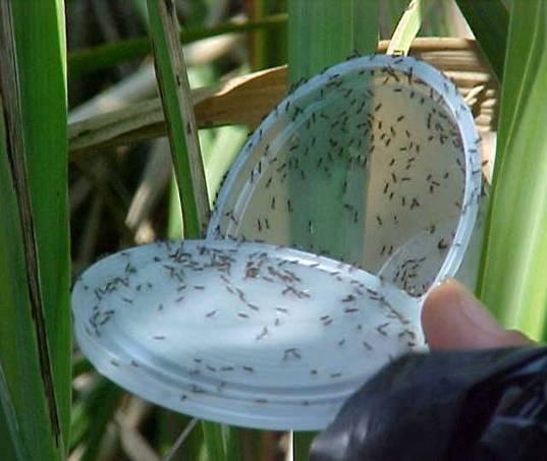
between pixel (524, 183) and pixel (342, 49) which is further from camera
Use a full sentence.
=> Between pixel (524, 183) and pixel (342, 49), the object deeper in the scene is pixel (342, 49).
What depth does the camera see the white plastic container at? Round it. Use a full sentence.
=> Looking through the camera, the white plastic container is about 62cm away.
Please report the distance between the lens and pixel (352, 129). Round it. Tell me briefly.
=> The depth at pixel (352, 129) is 70cm.
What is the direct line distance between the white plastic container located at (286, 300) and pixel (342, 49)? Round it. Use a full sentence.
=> The distance from the white plastic container located at (286, 300) to pixel (342, 49) is 11cm.
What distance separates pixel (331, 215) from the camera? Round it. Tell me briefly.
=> From the lens, pixel (331, 215) is about 69cm away.
